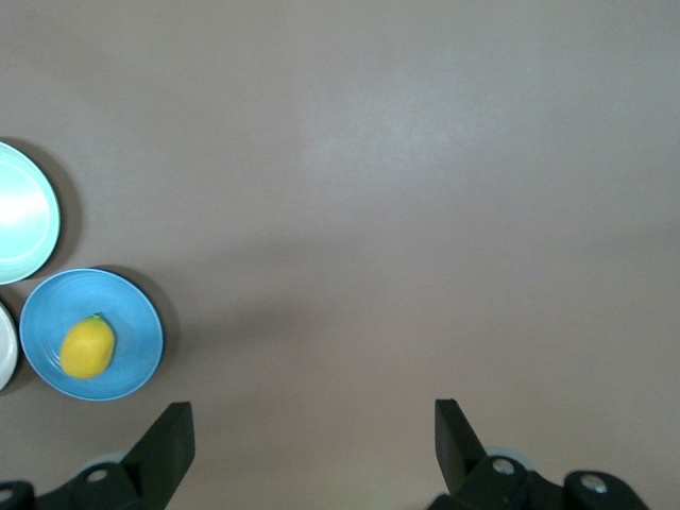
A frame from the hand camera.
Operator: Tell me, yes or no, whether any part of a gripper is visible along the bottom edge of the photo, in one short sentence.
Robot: Yes, black gripper parts are visible along the bottom edge.
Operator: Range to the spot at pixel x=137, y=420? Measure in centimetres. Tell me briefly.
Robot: It's 62.5 centimetres away.
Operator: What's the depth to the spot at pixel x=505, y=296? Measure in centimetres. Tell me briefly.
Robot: Roughly 60.4 centimetres.
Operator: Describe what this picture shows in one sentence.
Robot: A robot's black gripper fingers reach over a plain greyish-beige surface with a yellow lemon on a blue plate and two other dishes partly in view at the left.
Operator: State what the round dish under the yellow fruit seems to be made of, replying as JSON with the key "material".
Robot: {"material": "plastic"}
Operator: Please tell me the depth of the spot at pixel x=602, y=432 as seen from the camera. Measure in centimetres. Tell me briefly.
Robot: Its depth is about 64.6 centimetres.
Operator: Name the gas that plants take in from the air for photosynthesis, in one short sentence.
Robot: Plants take in carbon dioxide for photosynthesis.
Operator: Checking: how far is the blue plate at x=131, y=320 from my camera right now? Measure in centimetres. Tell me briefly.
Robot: It's about 58.8 centimetres away.
